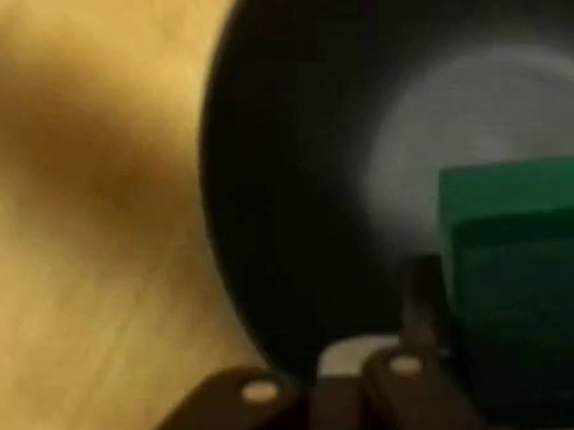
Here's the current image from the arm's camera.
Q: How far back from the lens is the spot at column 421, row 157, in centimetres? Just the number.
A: 29.7
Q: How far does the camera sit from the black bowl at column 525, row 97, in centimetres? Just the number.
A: 29.9
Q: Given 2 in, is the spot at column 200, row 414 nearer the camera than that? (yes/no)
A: No.
